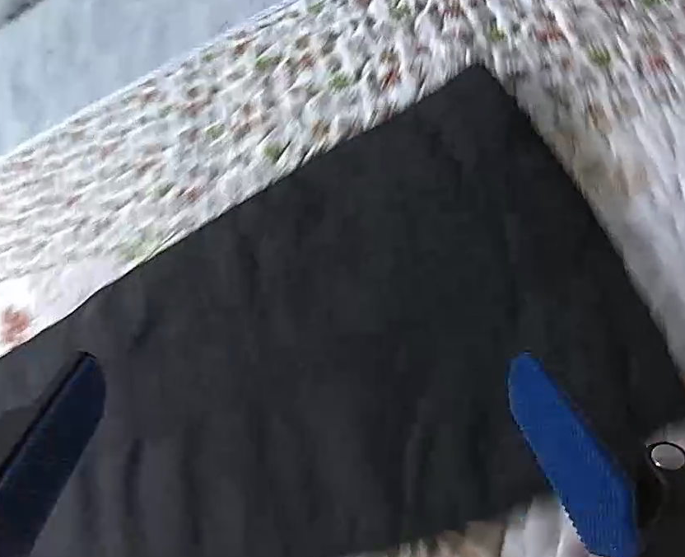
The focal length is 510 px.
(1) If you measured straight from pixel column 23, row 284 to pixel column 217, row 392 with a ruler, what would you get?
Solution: Approx. 10.7 inches
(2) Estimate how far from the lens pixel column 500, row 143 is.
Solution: Approx. 9.3 inches
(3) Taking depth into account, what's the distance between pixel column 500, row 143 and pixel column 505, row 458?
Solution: Approx. 5.9 inches
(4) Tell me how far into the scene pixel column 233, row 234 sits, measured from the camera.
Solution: Approx. 11.6 inches
